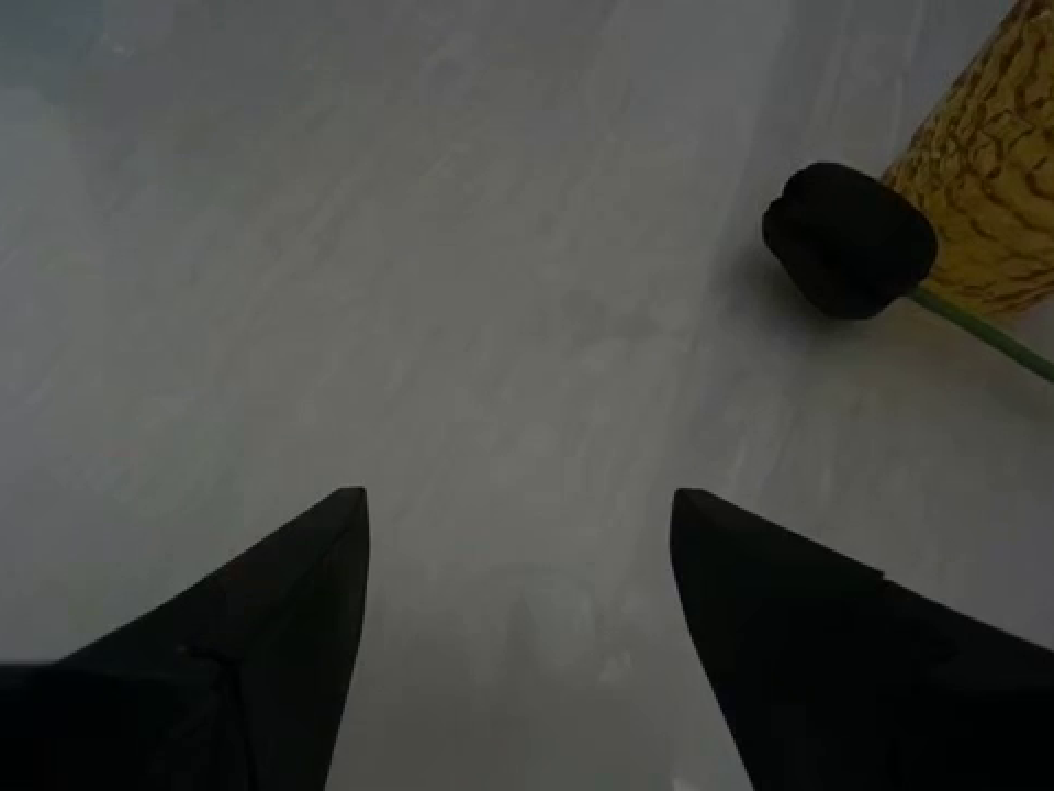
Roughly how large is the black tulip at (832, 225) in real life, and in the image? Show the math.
Actual size ≈ 4.4 cm
Endpoints: (787, 180), (902, 295)
Size in the image = sqrt((902 - 787)^2 + (295 - 180)^2) = 163 px
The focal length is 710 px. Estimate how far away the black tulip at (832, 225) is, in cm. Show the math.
Depth = focal length * actual size / size in the image = 710 * 4.4 / 163 = 19.2 cm
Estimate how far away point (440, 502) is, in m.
0.188
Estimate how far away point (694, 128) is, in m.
0.241
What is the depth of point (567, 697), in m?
0.173
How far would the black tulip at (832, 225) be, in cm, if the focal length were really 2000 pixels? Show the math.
Depth = focal length * actual size / size in the image = 2000 * 4.4 / 163 = 54.0 cm
